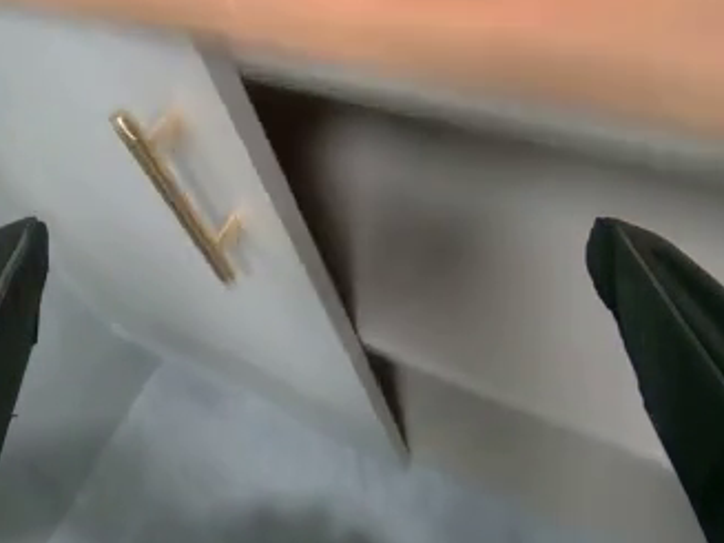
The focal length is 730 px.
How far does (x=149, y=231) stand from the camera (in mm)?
504

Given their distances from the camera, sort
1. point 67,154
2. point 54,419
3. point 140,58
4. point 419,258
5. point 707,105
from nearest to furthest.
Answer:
point 707,105
point 140,58
point 67,154
point 419,258
point 54,419

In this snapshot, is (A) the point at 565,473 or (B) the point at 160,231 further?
(A) the point at 565,473

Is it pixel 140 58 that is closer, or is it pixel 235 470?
pixel 140 58

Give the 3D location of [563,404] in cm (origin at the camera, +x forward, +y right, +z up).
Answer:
(54.4, 14.1, -9.5)

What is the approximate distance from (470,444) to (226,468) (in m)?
0.351

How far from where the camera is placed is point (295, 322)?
1.699 ft

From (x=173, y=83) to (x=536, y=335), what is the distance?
36.6 cm

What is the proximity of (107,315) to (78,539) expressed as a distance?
35.3 cm

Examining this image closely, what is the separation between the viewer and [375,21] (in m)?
0.244

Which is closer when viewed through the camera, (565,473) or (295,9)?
(295,9)

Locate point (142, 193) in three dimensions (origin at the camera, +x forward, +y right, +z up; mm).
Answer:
(448, -140, 49)

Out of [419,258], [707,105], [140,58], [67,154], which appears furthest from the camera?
[419,258]

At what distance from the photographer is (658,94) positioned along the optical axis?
20.7 centimetres

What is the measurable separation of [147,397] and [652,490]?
2.174ft

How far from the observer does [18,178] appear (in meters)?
0.550

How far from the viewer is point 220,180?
36.4cm

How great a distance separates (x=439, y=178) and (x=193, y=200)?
30.9 centimetres

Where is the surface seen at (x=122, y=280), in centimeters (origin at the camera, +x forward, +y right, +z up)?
(66.7, -22.8, -0.9)

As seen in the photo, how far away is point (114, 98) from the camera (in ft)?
1.146

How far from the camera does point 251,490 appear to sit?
37.80 inches

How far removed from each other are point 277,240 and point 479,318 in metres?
0.244

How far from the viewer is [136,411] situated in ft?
3.385
